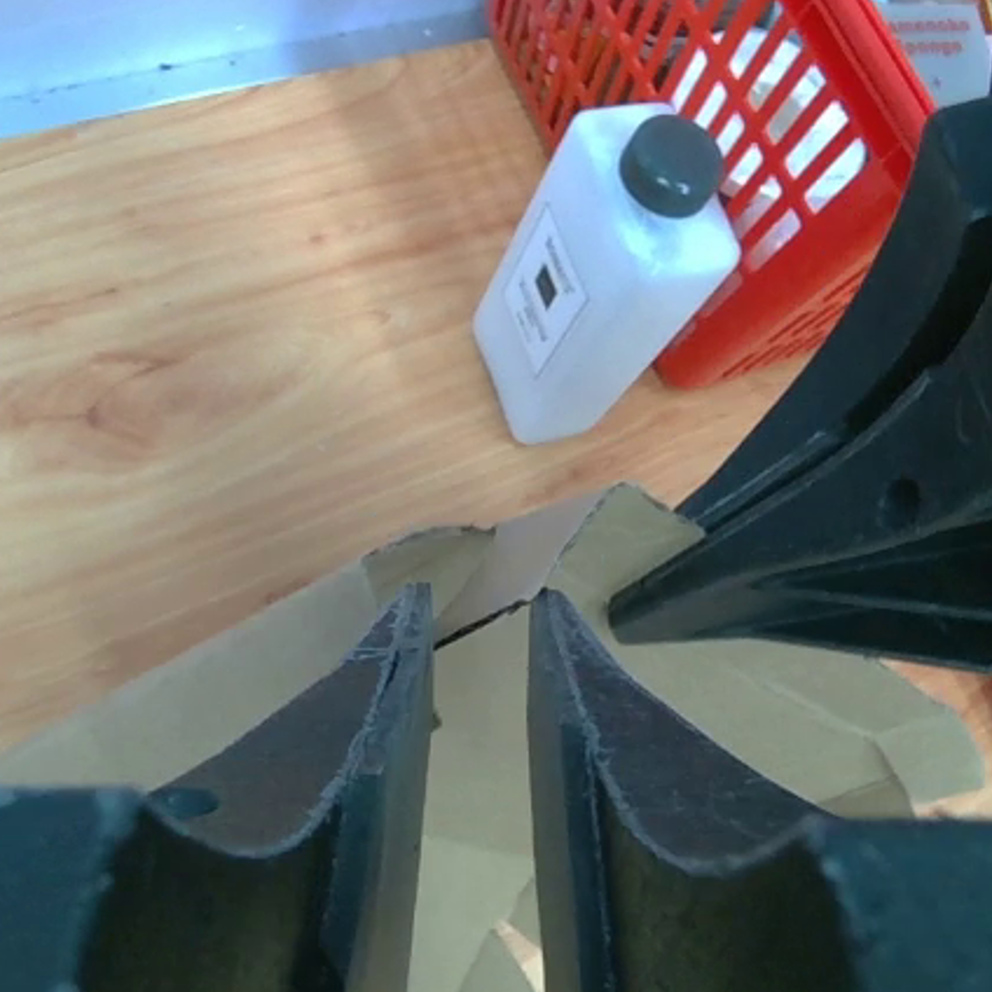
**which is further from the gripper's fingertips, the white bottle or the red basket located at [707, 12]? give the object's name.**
the red basket

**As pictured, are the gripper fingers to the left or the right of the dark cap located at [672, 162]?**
left

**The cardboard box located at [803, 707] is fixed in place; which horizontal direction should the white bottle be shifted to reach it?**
right

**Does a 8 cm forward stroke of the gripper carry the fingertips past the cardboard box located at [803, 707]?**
yes

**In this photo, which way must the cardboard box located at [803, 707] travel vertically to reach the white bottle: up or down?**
up

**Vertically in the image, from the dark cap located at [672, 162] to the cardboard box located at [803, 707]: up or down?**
down

